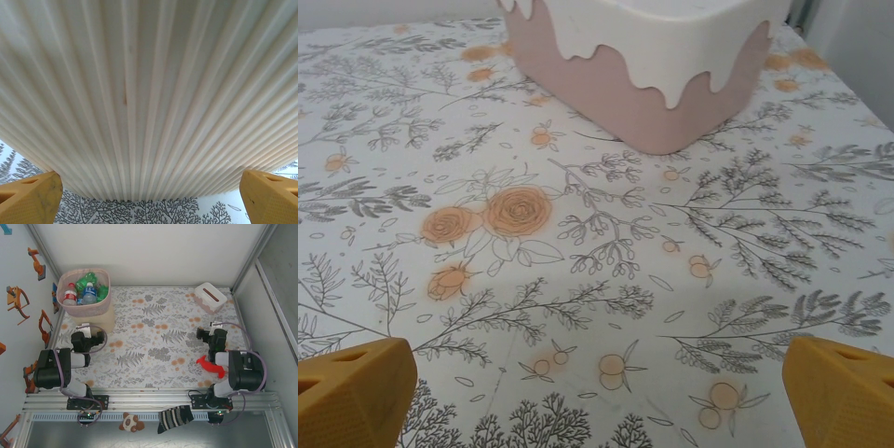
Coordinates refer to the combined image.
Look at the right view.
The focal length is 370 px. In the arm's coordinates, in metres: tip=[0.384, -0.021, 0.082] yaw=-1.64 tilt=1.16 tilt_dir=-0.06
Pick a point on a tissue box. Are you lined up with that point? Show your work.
Tissue box: pixel (652, 66)
Spot straight below the gripper: (604, 420)
Error right in the picture ≈ 0.029 m
Error up in the picture ≈ 0.150 m
Picture right, in the arm's axes = (cos(yaw), sin(yaw)) = (cos(-1.64), sin(-1.64)) = (-0.069, -0.998)
Picture up, in the arm's axes = (-sin(yaw), cos(yaw)) = (0.998, -0.069)
Move = error right · picture right + error up · picture up = 0.029 · (-0.069, -0.998) + 0.150 · (0.998, -0.069) = (0.148, -0.039) m
New position = tip + move = (0.384, -0.021) + (0.148, -0.039) = (0.532, -0.060) m
Length of the move = √(0.148² + (-0.039)²) = 0.153 m
Lined up (within 0.02 m)? 0.153 ≥ 0.02, so no
